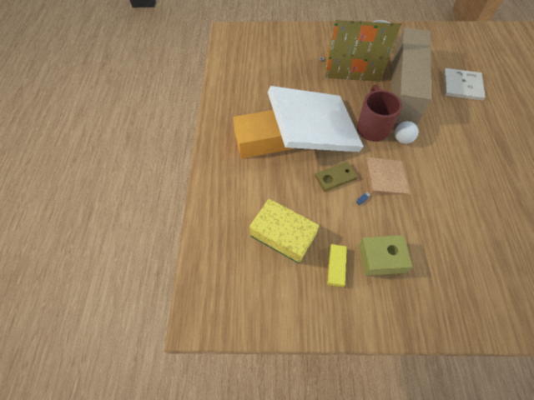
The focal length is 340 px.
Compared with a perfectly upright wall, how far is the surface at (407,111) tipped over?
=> about 0 deg
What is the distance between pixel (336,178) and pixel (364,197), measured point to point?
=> about 6.1 centimeters
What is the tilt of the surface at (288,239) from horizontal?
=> about 0 deg
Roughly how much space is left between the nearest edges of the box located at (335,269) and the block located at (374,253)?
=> about 2.4 centimeters
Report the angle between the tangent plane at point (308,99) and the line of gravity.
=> about 69 deg
